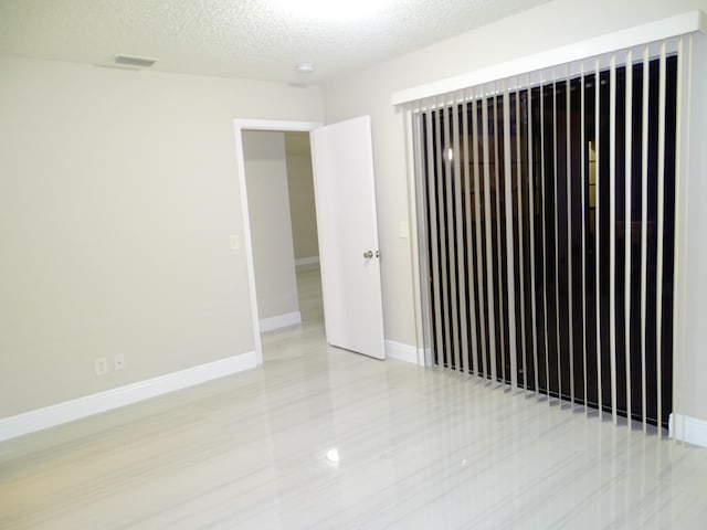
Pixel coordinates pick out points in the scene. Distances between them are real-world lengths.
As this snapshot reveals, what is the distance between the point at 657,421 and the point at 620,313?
621mm

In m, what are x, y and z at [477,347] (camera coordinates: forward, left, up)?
(3.76, -0.93, -0.61)

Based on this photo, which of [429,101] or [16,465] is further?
[429,101]

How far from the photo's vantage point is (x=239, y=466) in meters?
2.86

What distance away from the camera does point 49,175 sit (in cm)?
350

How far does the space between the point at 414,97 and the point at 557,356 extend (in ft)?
6.96

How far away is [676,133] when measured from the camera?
2.57 m

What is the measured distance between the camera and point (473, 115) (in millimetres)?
3486

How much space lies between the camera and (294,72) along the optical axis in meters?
4.19

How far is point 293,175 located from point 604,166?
8.52 m

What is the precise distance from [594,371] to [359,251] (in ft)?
6.90

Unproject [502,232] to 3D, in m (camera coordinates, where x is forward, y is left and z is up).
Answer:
(3.42, -1.01, 0.22)

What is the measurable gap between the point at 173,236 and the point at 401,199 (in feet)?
6.17

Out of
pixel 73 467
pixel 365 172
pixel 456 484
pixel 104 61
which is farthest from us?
pixel 365 172

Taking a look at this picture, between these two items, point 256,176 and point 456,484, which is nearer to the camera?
point 456,484

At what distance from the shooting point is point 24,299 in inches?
135

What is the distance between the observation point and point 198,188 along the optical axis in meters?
4.19

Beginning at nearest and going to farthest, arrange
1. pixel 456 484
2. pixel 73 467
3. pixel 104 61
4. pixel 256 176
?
1. pixel 456 484
2. pixel 73 467
3. pixel 104 61
4. pixel 256 176

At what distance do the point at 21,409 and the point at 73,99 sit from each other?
7.18 ft

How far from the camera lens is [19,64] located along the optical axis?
11.0ft

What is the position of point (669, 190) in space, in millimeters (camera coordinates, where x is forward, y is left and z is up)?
(2680, -1685, 397)

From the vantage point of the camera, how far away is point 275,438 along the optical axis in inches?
124

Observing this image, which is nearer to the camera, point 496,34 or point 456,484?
point 456,484
